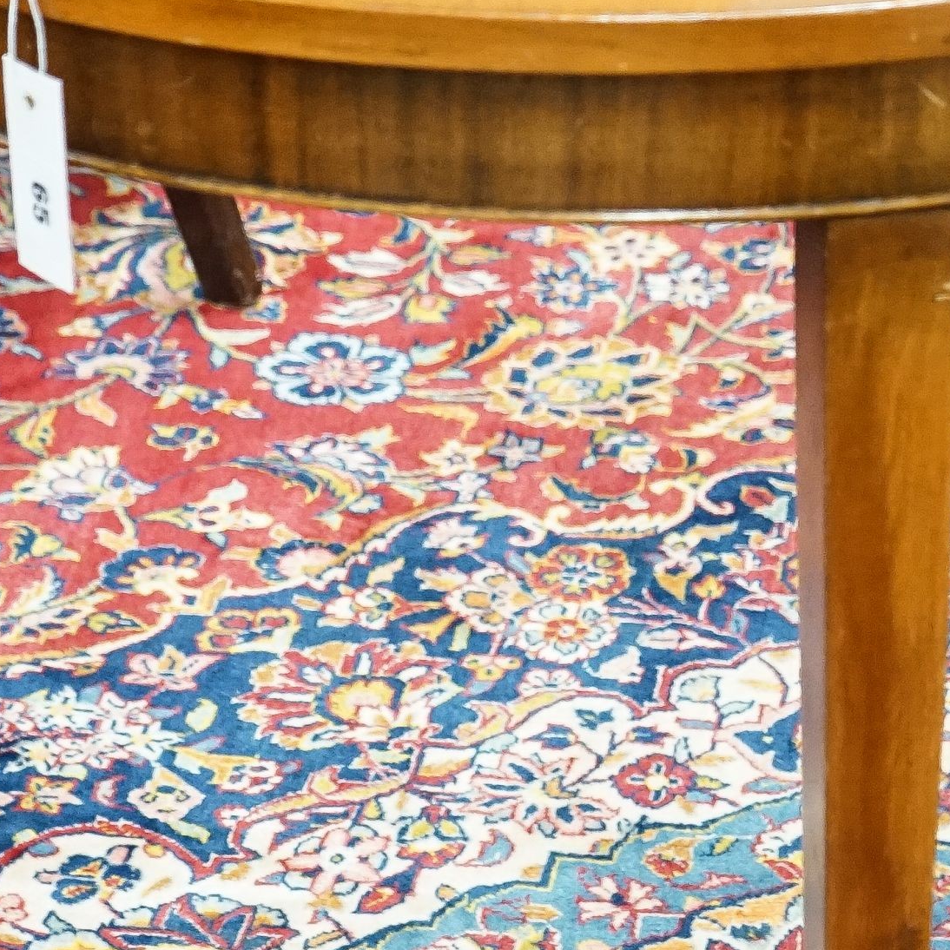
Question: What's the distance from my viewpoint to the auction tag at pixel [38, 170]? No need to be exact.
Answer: From the viewpoint of this photo, the auction tag at pixel [38, 170] is 1.5 m away.

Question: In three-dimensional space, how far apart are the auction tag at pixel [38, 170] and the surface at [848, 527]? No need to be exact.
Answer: The distance from the auction tag at pixel [38, 170] to the surface at [848, 527] is 0.3 m.

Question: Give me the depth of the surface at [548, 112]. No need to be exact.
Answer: The surface at [548, 112] lies at roughly 1.4 m from the camera.

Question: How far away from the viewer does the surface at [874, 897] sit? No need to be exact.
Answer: The range from the camera to the surface at [874, 897] is 1.6 m.

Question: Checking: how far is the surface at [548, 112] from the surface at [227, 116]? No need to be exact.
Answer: The segment joining the surface at [548, 112] and the surface at [227, 116] has a length of 0.1 m.

